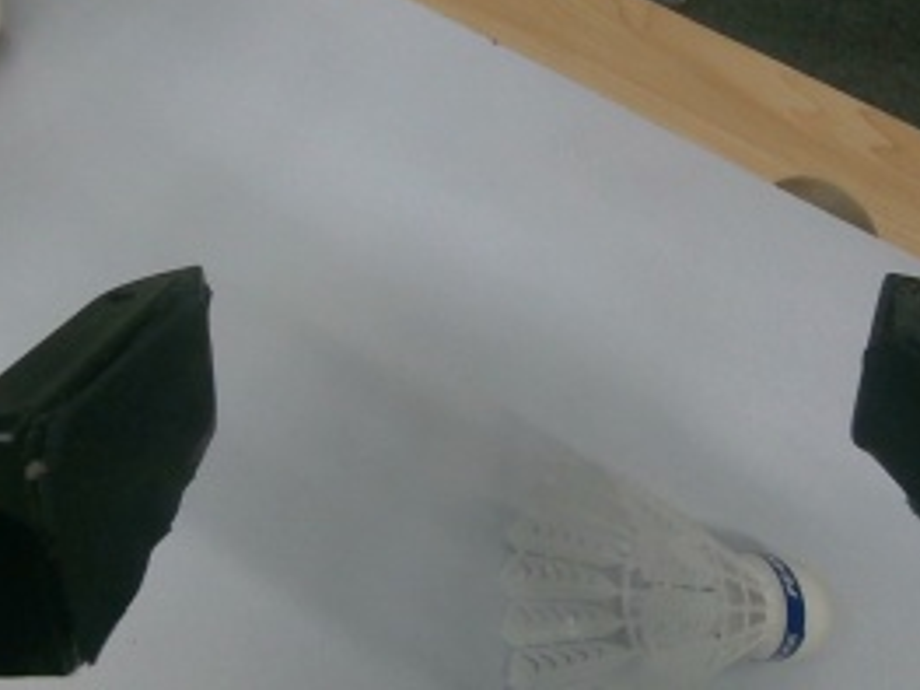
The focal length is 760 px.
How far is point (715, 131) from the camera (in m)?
0.34
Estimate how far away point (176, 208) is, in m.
0.25
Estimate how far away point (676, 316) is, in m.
0.26
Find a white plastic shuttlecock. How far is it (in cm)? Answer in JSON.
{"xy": [708, 611], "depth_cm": 17.7}
